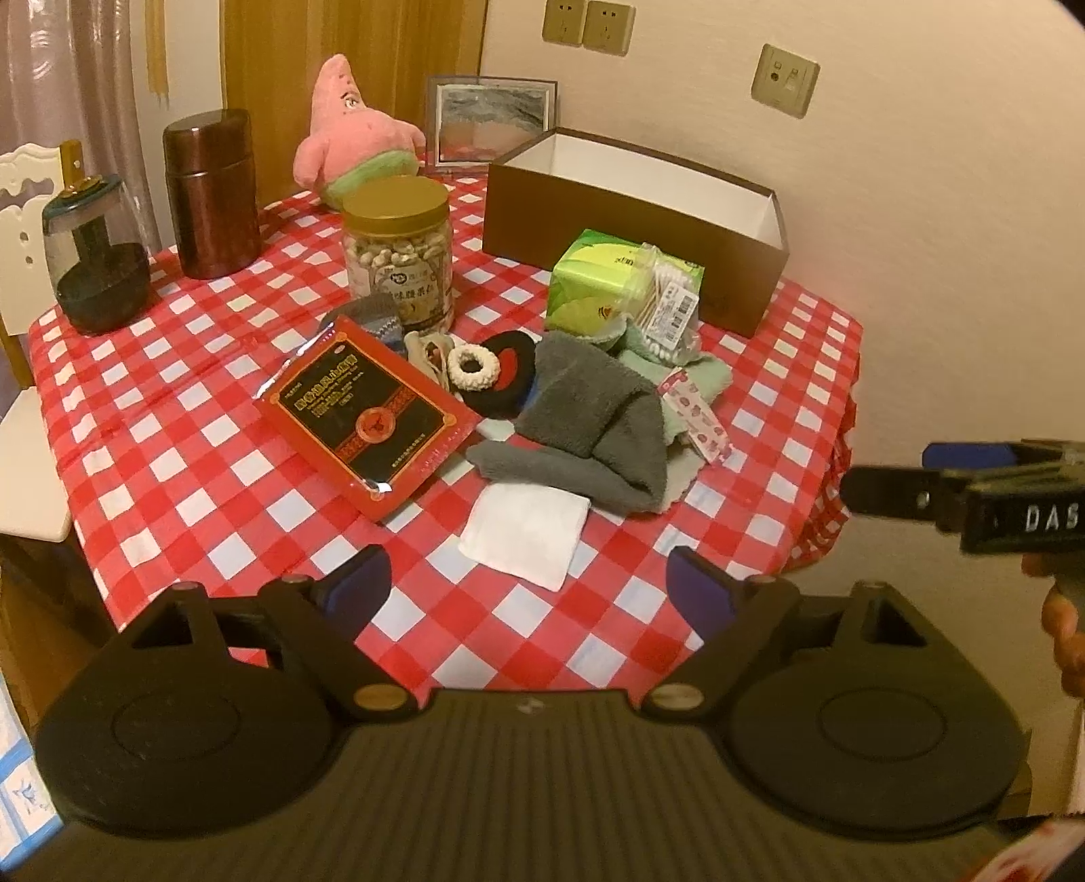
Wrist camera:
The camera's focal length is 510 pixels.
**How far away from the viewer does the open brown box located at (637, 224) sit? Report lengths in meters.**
approx. 0.492 m

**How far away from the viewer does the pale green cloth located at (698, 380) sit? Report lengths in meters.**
approx. 0.400 m

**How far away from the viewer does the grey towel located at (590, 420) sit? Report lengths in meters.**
approx. 0.349 m

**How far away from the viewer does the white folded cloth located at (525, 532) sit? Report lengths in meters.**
approx. 0.330 m

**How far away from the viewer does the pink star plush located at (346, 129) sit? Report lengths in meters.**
approx. 0.557 m

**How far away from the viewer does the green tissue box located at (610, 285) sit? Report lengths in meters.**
approx. 0.426 m

